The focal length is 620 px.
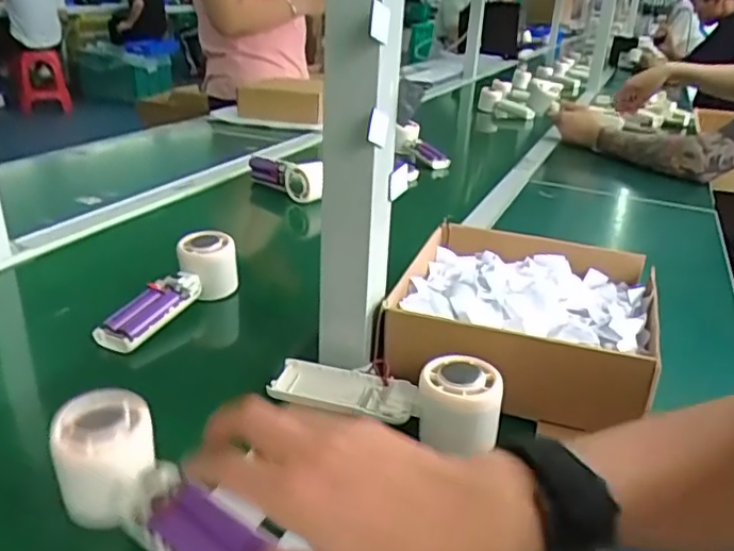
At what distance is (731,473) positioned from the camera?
0.32 metres

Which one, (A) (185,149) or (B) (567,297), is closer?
(B) (567,297)

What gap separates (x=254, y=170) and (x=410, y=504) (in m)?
0.81

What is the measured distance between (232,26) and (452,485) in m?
1.53

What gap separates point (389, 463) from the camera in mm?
274

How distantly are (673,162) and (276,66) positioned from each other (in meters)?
1.01

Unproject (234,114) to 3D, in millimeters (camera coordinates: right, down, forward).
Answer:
(-300, -366, 1415)

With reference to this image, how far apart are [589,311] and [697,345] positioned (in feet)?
1.45

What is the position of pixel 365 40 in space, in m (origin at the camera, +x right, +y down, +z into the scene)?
(-0.001, -0.141, 0.375)

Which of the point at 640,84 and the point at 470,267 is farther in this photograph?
the point at 640,84

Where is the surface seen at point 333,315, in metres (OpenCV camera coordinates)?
(-0.027, 0.032, 0.506)

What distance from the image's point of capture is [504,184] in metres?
1.15

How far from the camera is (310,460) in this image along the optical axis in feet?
0.92

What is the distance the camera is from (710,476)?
31.0 cm

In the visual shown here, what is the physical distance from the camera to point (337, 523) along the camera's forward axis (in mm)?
264

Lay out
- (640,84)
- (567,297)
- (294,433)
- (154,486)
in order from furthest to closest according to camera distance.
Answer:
(640,84), (567,297), (154,486), (294,433)

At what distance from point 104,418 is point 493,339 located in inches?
10.37

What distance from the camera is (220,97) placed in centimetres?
170.0

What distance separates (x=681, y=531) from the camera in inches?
12.18

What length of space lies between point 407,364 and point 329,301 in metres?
0.08

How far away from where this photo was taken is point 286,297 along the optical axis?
1441mm

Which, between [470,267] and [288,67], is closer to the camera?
[470,267]

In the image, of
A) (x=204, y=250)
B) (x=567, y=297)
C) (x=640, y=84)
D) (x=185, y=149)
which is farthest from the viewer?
(x=640, y=84)
